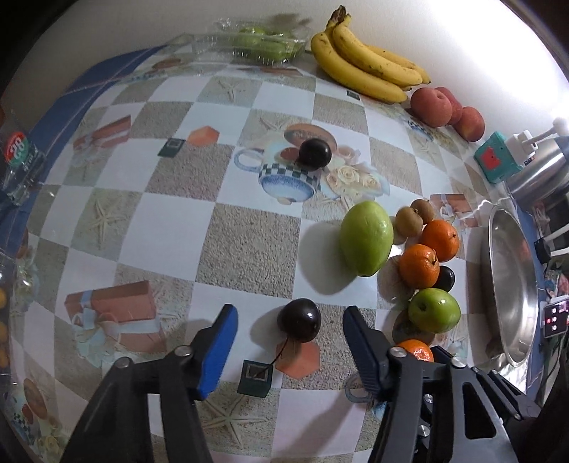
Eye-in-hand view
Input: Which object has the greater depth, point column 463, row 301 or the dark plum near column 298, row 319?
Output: Point column 463, row 301.
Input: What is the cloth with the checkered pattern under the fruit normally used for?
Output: It is normally used to cover and protect a table.
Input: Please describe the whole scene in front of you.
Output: You are looking down at a table covered with a checkered, patterned cloth, with your black gripper fingers reaching in from the bottom. Assorted fruit is spread over the cloth, mostly toward the right and the far side. A shiny metal bowl or pan sits at the right edge, and a clear container with green items is at the back.
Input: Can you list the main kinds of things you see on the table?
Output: Various fruits and a metal bowl or pan.
